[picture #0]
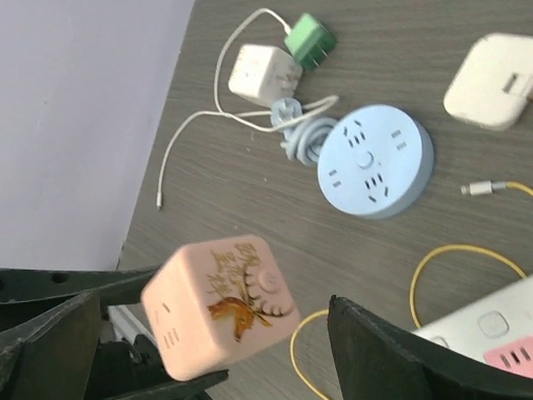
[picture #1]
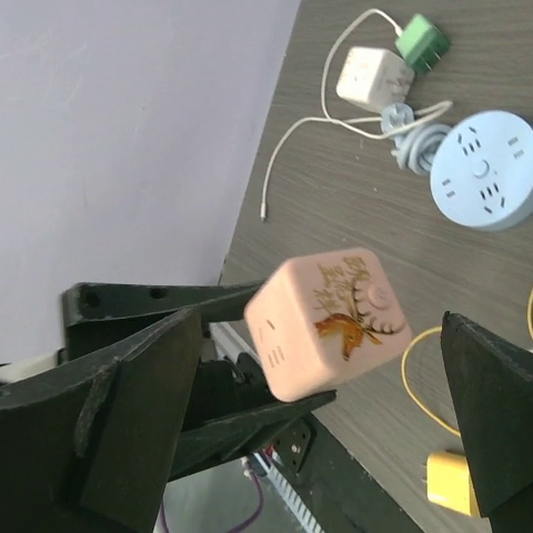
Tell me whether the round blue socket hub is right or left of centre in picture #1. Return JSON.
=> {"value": "right"}
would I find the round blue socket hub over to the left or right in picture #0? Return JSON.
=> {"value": "right"}
